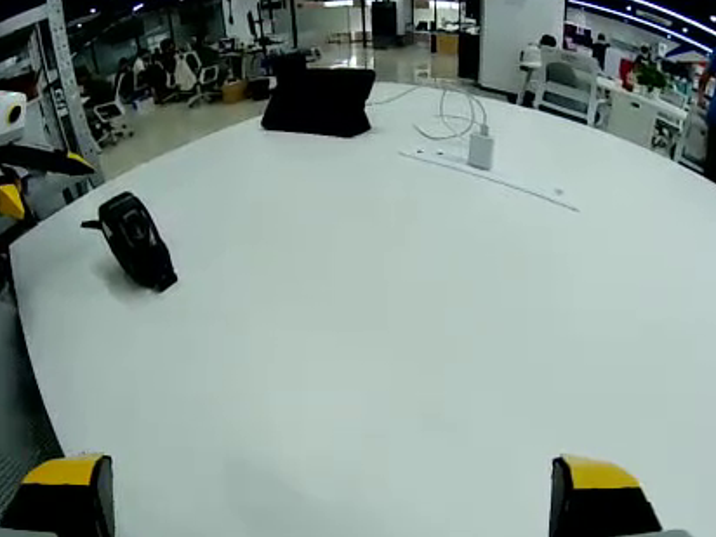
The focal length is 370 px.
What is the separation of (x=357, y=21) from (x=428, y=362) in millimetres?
6588

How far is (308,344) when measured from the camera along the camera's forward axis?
0.899ft

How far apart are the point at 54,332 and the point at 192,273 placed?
0.167 meters

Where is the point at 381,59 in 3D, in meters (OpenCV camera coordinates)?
(0.416, -3.122, 4.905)

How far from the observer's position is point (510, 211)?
43.5 cm

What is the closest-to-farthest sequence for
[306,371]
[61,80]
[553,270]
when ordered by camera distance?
[306,371], [553,270], [61,80]

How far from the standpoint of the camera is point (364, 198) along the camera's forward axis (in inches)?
18.05

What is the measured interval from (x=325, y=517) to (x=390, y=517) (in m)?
0.036

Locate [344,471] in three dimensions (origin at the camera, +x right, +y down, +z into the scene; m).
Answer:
(-0.005, 0.120, 0.195)

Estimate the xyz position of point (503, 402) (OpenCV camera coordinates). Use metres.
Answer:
(0.102, 0.090, 0.230)

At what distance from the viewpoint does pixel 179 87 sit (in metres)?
4.301

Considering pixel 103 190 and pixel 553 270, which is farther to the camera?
pixel 103 190

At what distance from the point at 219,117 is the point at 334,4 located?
3.262m

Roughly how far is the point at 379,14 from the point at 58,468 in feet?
22.309

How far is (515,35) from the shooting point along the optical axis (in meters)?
4.237

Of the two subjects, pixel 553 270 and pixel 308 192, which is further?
pixel 308 192

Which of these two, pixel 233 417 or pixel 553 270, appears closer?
pixel 233 417

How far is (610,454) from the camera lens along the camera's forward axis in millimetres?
186

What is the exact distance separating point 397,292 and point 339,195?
195mm

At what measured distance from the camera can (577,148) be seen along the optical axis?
0.665 m

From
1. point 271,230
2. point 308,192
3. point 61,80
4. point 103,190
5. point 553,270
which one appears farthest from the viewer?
point 61,80

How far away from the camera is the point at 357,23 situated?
5290 millimetres

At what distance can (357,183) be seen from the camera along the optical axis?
1.630 feet
